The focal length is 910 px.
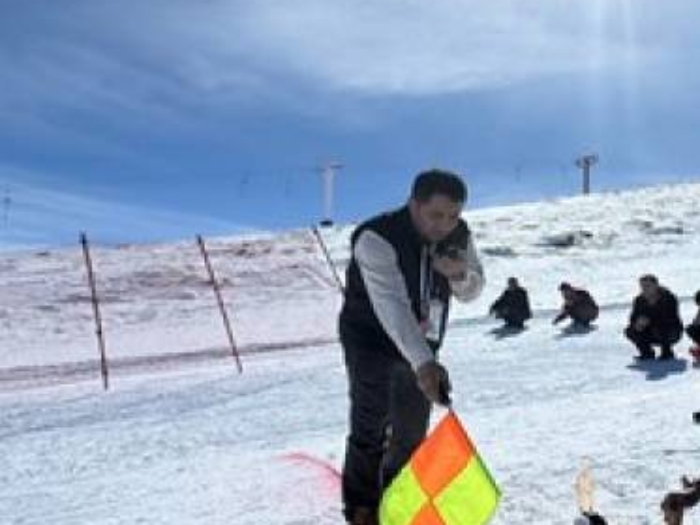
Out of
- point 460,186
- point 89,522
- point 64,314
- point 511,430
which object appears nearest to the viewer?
point 460,186

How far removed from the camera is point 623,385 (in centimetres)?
771

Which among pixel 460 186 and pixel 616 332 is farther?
pixel 616 332

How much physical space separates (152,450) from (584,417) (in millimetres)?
3237

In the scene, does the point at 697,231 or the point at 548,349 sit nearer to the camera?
the point at 548,349

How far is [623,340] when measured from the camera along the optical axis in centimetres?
1063

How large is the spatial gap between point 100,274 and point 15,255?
3604 millimetres

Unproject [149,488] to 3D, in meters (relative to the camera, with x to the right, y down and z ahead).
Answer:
(-1.22, 1.42, 5.85)

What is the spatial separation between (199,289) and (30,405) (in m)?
13.6

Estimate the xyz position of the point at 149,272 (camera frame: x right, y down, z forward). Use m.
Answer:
(-5.44, 0.32, 26.19)

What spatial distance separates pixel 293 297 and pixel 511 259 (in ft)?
18.3

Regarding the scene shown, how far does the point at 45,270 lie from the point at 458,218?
24162mm

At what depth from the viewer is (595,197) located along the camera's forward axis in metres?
36.0

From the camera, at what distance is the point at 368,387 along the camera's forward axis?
396 cm

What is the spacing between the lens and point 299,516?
4748mm

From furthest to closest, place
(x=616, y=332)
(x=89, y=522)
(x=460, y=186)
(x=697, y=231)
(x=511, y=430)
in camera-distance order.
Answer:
(x=697, y=231) > (x=616, y=332) > (x=511, y=430) > (x=89, y=522) > (x=460, y=186)

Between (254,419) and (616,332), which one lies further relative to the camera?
(616,332)

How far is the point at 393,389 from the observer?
3967 millimetres

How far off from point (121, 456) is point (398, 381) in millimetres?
3670

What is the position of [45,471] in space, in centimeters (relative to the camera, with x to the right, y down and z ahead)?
(-211, 149, 672)

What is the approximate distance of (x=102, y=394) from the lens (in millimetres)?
10535

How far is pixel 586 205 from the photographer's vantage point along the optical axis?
109 ft

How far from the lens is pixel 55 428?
8635 mm
